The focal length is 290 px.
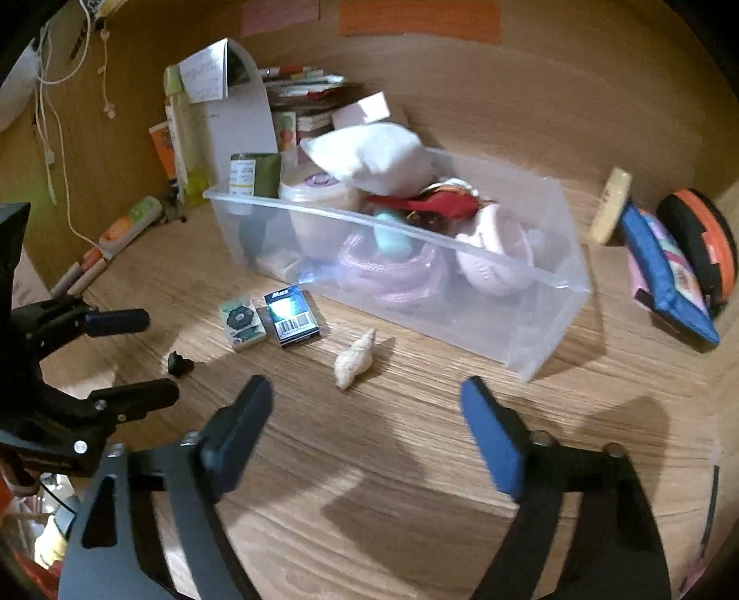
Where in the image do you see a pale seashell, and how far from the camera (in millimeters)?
[354,359], 155 millimeters

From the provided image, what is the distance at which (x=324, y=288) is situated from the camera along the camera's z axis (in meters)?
0.198

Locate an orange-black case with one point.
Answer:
(702, 240)

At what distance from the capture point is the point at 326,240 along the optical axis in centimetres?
16.0

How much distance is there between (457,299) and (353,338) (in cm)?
7.1

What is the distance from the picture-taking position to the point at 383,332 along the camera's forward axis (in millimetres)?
183

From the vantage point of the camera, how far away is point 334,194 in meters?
0.186

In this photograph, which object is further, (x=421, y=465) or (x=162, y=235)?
(x=162, y=235)

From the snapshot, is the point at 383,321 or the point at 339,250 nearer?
the point at 339,250

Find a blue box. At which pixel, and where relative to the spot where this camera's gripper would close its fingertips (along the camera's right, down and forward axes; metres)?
(292, 315), offset (-0.049, -0.031, 0.056)

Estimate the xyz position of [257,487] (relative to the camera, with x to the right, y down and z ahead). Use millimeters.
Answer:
(-53, 89, 114)

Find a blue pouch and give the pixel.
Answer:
(665,272)

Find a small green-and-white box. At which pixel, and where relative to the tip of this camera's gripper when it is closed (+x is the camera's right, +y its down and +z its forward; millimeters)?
[240,323], offset (-81, -26, 43)

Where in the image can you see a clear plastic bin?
(544, 323)

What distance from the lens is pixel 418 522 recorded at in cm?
10.3

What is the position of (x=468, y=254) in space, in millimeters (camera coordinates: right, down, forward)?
(46, -23, 119)

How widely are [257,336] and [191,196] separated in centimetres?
29.6

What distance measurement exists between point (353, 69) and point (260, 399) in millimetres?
404

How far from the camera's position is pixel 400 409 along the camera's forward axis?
0.480 ft

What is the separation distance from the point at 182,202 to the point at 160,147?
0.108 metres

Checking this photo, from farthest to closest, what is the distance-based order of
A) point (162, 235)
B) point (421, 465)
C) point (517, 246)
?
point (162, 235) > point (517, 246) > point (421, 465)

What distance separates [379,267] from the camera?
155mm

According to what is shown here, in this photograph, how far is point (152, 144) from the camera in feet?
0.967
